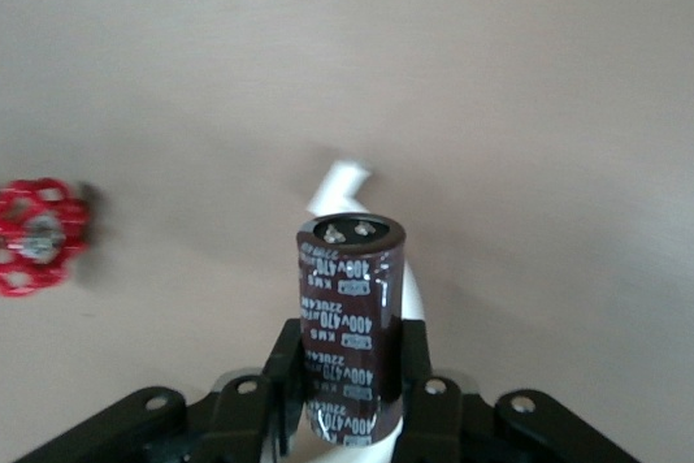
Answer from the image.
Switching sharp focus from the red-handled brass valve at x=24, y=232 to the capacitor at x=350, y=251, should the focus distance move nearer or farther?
nearer
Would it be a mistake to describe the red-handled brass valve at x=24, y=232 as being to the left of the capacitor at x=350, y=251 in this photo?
no
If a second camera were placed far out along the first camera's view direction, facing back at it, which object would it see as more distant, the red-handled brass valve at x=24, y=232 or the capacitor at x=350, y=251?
the capacitor
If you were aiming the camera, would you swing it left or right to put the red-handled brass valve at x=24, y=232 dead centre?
left
